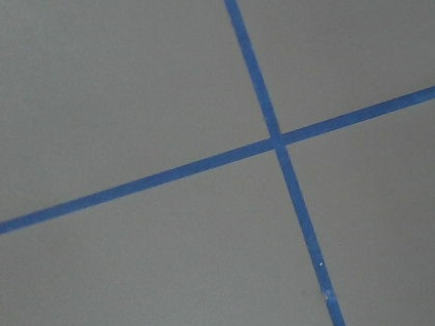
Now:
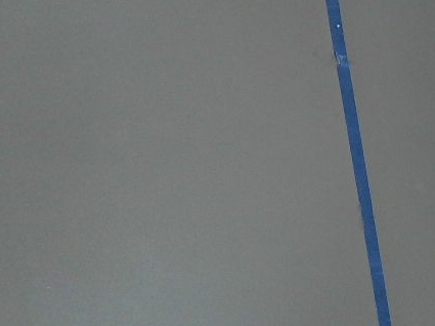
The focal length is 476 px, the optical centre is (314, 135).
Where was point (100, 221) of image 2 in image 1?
out of view
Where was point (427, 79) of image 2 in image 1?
[413, 302]
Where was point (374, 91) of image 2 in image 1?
[364, 321]
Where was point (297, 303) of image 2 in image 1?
out of view
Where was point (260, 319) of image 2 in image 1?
out of view
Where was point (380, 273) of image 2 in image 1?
out of view
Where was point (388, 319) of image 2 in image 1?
out of view
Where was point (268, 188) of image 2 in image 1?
out of view
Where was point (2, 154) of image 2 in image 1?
out of view
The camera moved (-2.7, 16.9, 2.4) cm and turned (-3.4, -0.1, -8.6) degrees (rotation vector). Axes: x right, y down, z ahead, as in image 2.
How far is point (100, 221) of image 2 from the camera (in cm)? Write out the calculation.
Same point in image 1: out of view, so can't triangulate
Depth ≈ 38.6 cm
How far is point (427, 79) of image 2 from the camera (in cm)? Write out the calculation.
Same point in image 1: (413, 302)
Lens distortion: small
With the camera's turn undone = (413, 302) rotated by (3.4, 0.1, 8.6) degrees = (388, 284)
Parallax in y = 284 - 79 = 205 px
Pixels from centre = 284 - 135 = 149 px
Depth = (focal length × move down - pixels from centre × move ahead) / parallax = (476 × 16.9 - 149 × 2.4) / 205 = (8044.4 - 357.6) / 205 = 7686.8 / 205 = 37.5 cm
